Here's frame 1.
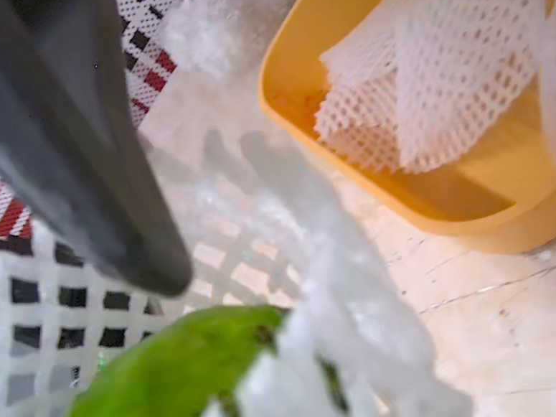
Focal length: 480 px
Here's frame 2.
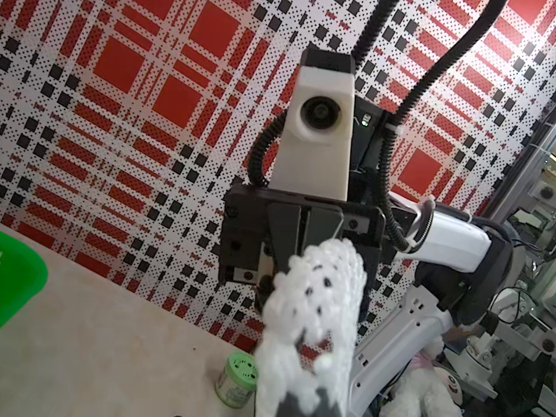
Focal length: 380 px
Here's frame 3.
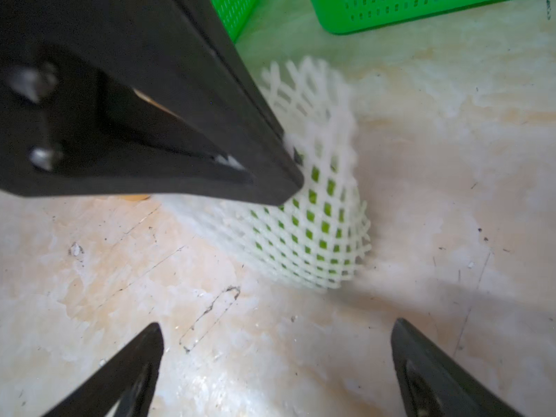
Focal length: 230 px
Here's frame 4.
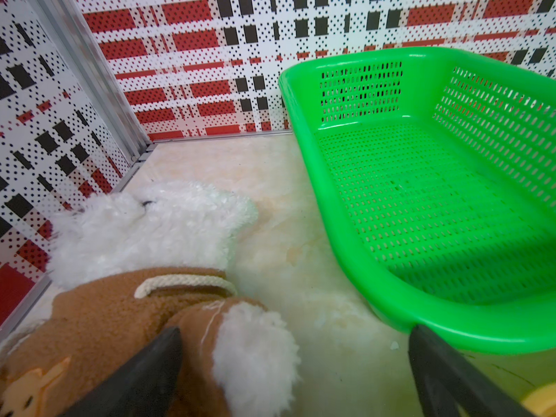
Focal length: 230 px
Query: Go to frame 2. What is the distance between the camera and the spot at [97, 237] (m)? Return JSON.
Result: {"result_m": 0.783}
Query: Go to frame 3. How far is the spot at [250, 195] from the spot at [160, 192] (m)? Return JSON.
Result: {"result_m": 0.028}
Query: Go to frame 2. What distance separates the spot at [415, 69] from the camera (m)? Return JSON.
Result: {"result_m": 0.723}
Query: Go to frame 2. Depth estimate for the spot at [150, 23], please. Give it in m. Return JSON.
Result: {"result_m": 0.685}
